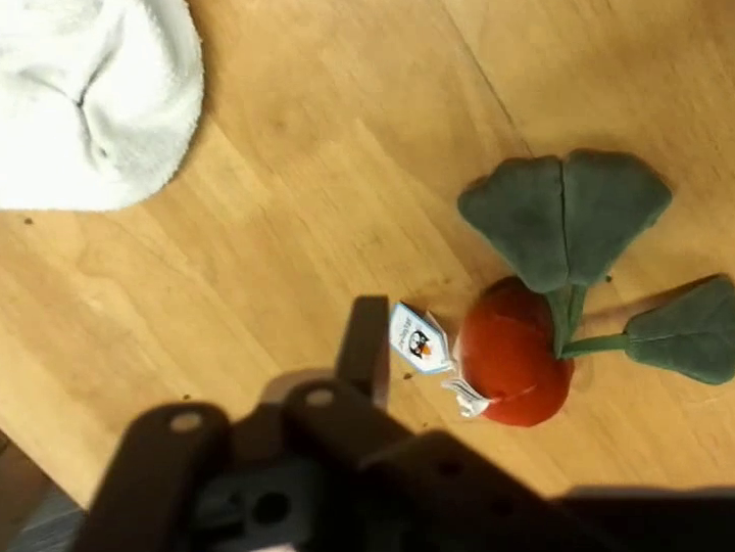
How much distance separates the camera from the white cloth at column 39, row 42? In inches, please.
15.7 in

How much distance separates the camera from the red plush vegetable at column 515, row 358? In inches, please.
16.2 in

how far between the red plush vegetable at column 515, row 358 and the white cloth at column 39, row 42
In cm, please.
30.6 cm

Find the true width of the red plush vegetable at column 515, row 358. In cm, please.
5.6 cm

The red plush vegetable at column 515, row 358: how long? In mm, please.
82 mm

